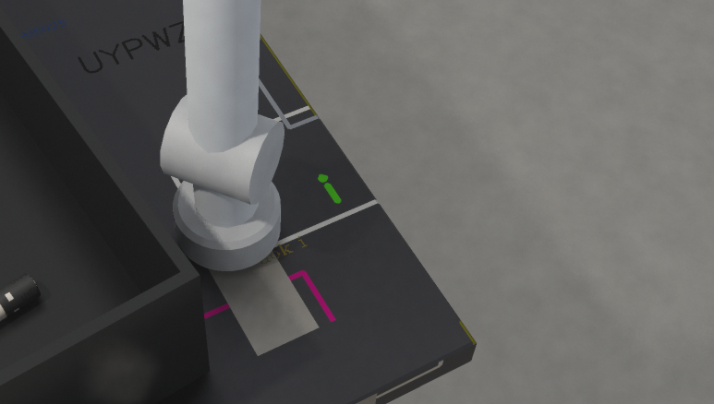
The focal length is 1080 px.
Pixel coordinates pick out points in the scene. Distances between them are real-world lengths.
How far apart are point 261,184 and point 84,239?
0.15 meters

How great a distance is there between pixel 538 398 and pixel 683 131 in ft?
2.04

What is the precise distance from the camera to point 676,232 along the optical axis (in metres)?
1.81

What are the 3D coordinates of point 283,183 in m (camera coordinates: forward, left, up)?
(0.803, 0.055, 0.014)

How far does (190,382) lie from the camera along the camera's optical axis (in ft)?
2.31

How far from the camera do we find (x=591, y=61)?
2.03 metres

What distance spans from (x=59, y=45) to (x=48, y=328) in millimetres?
263

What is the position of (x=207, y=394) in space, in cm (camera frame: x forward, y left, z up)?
(69.9, 9.7, -12.5)

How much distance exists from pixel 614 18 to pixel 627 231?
50.7 cm

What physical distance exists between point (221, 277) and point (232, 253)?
28 millimetres

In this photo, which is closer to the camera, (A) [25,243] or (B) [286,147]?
(A) [25,243]

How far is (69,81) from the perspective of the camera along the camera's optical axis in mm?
848

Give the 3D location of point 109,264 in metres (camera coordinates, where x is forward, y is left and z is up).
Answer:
(0.749, 0.172, -0.043)

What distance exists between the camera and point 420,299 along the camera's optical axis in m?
0.75

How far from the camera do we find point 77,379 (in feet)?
2.00

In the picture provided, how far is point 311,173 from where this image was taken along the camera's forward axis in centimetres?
81.0

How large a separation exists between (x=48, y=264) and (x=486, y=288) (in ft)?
3.49

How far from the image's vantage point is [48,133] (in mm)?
748

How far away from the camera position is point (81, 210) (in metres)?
0.77
